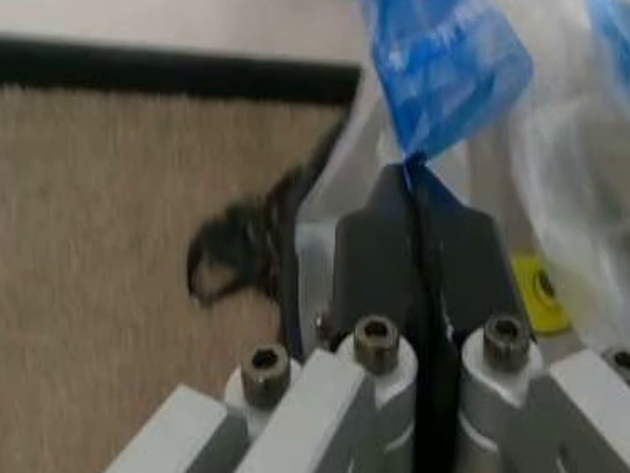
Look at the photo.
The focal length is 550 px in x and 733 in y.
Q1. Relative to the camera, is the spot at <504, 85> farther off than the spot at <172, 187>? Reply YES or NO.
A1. NO

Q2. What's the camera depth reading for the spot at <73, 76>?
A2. 54.9 cm

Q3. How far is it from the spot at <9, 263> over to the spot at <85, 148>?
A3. 10.6 cm

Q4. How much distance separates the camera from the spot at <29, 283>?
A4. 49.0 cm

